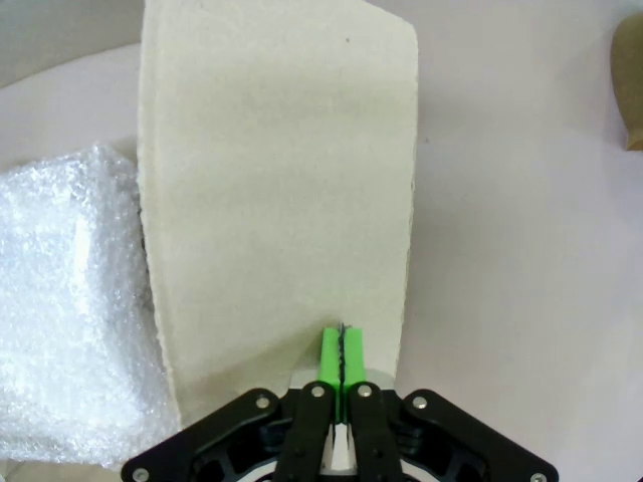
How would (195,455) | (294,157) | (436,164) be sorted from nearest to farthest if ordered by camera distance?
(195,455) < (294,157) < (436,164)

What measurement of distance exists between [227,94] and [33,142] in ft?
0.67

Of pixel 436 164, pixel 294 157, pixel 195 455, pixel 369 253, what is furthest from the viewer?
pixel 436 164

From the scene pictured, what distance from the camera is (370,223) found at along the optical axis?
0.481 ft

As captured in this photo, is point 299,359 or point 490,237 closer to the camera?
point 299,359

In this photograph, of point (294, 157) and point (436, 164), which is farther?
point (436, 164)

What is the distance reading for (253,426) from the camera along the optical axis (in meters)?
0.09

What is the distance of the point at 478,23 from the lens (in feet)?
0.50

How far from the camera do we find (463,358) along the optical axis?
0.679ft

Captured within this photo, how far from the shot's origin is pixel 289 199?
5.00 inches

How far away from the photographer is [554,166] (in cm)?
16.8

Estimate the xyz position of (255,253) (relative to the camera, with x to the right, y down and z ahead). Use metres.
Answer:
(-0.019, 0.001, 0.126)

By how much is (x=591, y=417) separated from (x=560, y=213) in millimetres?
178

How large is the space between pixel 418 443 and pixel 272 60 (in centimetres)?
12.8

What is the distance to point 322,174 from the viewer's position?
0.13m

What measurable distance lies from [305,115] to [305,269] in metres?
0.06

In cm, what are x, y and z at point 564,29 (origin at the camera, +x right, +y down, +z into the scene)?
(14.5, -12.8, 14.4)

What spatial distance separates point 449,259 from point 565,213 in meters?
0.08

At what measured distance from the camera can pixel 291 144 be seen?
12.2cm

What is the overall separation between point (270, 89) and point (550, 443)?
31.0cm

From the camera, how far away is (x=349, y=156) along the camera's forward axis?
13.5cm

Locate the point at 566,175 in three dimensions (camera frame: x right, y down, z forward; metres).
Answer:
(0.144, -0.044, 0.168)
